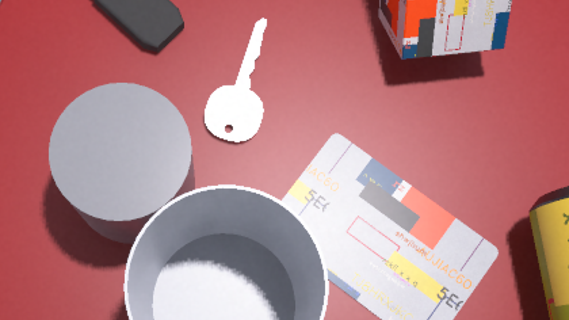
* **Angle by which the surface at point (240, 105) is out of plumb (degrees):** 90 degrees
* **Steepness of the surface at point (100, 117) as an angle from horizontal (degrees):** 0 degrees
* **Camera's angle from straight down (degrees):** 15 degrees
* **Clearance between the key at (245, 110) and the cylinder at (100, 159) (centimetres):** 1.3cm
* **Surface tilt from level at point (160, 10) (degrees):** 0 degrees
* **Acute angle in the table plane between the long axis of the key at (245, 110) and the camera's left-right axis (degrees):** 73 degrees
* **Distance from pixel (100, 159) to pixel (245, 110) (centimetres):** 8.2cm
